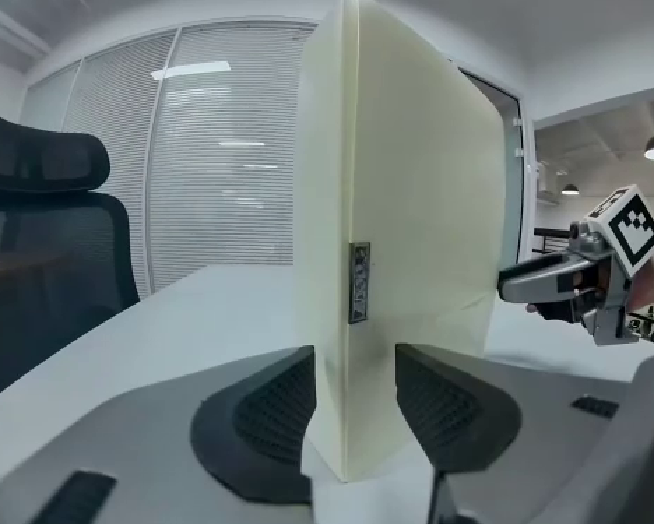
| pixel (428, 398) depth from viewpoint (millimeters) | 70 |
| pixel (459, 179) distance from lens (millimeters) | 119 |
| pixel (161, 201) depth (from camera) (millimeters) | 1138 |
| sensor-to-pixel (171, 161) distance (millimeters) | 1094 |
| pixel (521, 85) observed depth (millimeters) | 1168 |
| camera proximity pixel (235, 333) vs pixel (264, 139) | pixel (235, 333) |
